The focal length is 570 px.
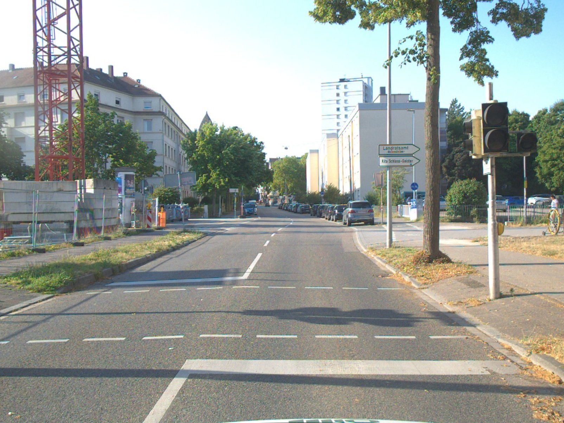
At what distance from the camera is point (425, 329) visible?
7104mm

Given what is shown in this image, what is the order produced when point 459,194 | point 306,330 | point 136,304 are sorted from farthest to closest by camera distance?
point 459,194 > point 136,304 > point 306,330

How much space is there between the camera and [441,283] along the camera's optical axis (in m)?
10.8

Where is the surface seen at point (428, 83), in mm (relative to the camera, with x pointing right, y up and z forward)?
(3300, 2741, 12693)

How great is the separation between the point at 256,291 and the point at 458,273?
4.23 m

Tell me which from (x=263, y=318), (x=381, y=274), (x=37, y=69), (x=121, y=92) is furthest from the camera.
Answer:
(x=121, y=92)

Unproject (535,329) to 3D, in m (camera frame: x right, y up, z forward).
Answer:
(3.07, -1.35, 6.77)

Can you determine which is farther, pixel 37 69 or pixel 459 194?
pixel 459 194

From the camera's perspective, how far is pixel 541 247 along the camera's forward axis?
15.5 meters

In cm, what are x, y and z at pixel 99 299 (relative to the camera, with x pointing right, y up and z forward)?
(-321, -147, 1013)

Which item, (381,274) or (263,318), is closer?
(263,318)

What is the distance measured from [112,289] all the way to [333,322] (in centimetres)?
550

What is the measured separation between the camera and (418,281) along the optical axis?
11266 millimetres

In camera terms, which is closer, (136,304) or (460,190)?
(136,304)

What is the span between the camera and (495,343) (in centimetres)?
640

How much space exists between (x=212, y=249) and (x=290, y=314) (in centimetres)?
1235

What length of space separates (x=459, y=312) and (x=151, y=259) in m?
11.6

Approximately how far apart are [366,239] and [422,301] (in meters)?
12.8

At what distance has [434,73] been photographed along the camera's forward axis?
12.6 m

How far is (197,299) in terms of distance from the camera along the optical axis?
9.57m

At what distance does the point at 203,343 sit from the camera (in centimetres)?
659

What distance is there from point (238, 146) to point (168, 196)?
9986 mm

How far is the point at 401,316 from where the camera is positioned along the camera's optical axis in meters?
8.06
